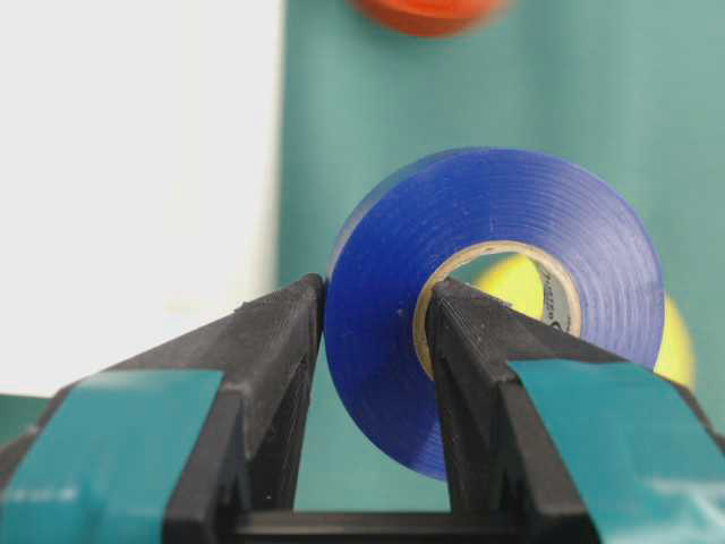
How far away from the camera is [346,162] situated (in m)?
0.26

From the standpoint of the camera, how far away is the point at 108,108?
0.849 feet

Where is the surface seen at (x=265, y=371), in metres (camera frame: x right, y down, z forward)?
(-0.011, 0.013, 0.090)

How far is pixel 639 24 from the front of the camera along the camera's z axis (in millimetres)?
273

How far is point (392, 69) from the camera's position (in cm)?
26.7

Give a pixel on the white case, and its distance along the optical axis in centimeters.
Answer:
[136, 169], 25.8 centimeters

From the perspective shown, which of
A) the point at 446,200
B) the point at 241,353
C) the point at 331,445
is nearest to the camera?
the point at 241,353

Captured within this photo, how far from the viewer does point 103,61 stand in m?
0.26

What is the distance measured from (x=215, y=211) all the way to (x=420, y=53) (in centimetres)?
9.6

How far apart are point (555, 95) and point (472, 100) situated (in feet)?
0.10

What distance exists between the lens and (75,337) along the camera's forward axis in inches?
9.81

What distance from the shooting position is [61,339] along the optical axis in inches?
9.78

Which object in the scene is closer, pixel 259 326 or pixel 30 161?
pixel 259 326

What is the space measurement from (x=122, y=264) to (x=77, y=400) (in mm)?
188

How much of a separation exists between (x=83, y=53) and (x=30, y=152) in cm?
4.0

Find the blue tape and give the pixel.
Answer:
[499, 296]

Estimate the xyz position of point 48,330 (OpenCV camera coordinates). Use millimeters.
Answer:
(-105, 22, 249)

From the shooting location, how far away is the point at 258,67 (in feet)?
0.73
